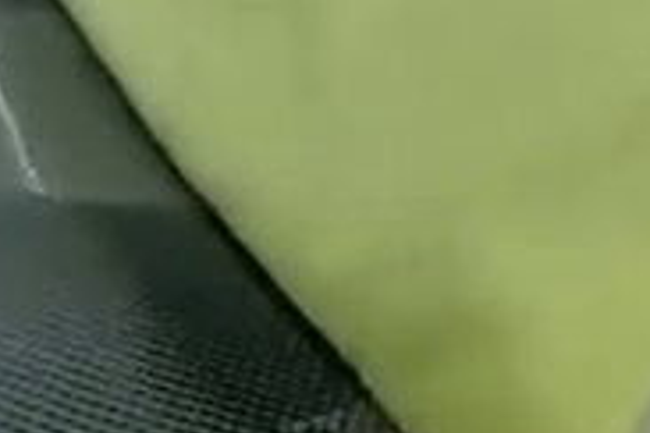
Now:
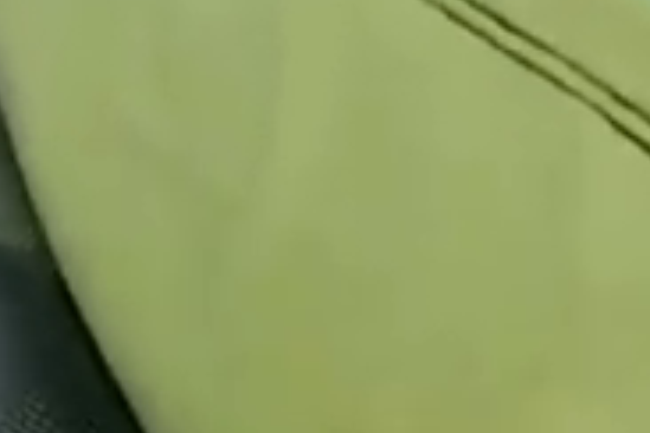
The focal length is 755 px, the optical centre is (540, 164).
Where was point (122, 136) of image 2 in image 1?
out of view
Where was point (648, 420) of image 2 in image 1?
out of view
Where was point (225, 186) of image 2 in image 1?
out of view
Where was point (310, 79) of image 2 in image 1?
out of view
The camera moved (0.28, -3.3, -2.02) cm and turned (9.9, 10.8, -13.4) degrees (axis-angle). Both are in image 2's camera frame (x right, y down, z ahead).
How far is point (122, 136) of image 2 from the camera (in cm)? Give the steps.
In image 1: out of view, so can't triangulate
Depth by eye ~ 20.7 cm
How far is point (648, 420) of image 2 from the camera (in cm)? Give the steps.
In image 1: out of view, so can't triangulate
Depth by eye ~ 15.0 cm
